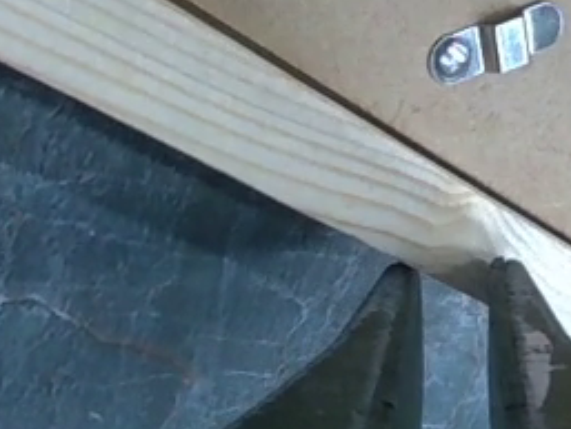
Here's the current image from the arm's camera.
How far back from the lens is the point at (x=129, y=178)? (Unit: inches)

5

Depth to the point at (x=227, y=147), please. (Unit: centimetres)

12

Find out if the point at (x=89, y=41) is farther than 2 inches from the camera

yes

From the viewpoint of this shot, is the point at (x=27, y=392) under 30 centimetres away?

yes

